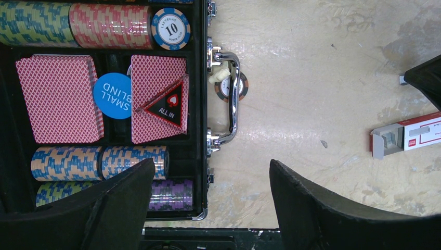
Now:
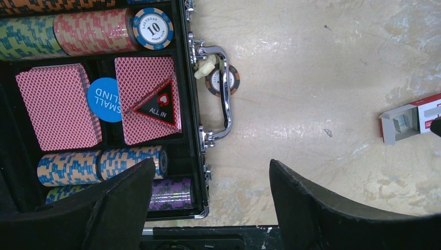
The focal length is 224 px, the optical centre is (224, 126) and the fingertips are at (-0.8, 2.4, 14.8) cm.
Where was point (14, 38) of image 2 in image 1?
[23, 23]
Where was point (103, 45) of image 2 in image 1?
[119, 40]
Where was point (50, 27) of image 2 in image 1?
[65, 16]
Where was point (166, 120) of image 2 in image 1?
[173, 121]
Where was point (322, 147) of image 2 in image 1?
[317, 156]
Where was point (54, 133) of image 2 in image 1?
[53, 125]
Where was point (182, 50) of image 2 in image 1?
[200, 54]
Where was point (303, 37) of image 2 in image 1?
[311, 53]
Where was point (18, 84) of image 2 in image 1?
[18, 71]
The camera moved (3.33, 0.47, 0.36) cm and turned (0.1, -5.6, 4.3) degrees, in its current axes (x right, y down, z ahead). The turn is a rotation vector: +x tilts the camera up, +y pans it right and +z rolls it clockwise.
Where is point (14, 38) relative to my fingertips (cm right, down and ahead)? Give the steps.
Match in image 1: (23, 23)
Lens distortion: small
With the camera's turn undone = (23, 23) rotated by (-0.1, 5.6, -4.3) degrees = (53, 45)
Disparity in x = 53 - 14 = 39 px
Pixels from centre = 53 - 224 = -171 px
Depth = (focal length · move right - pixels from centre · move ahead) / disparity = (224 · 3.33 - (-171) · 0.36) / 39 = (745.92 - (-61.56)) / 39 = 807.48 / 39 = 20.7 cm
Right of the camera = (x - centre x) · depth / focal length = (14 - 224) · 20.7 / 224 = -19.4 cm
Down from the camera = (y - centre y) · depth / focal length = (38 - 126) · 20.7 / 224 = -8.1 cm
Offset = (right, down, depth) - fingertips = (-19.4, -8.1, 20.7) - (-0.8, 2.4, 14.8) = (-18.6, -10.5, 5.9) cm
If I closed now, would that point be between the fingertips? no
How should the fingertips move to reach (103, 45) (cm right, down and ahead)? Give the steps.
Match in image 1: (119, 40)
Lens distortion: small
With the camera's turn undone = (119, 40) rotated by (-0.1, 5.6, -4.3) degrees = (139, 51)
Disparity in x = 139 - 103 = 36 px
Pixels from centre = 139 - 224 = -85 px
Depth = (focal length · move right - pixels from centre · move ahead) / disparity = (224 · 3.33 - (-85) · 0.36) / 36 = (745.92 - (-30.6)) / 36 = 776.52 / 36 = 21.6 cm
Right of the camera ≈ -11.8 cm
Down from the camera ≈ -8.0 cm
Offset = (right, down, depth) - fingertips = (-11.8, -8.0, 21.6) - (-0.8, 2.4, 14.8) = (-11.0, -10.4, 6.8) cm
If I closed now, would that point be between the fingertips? no
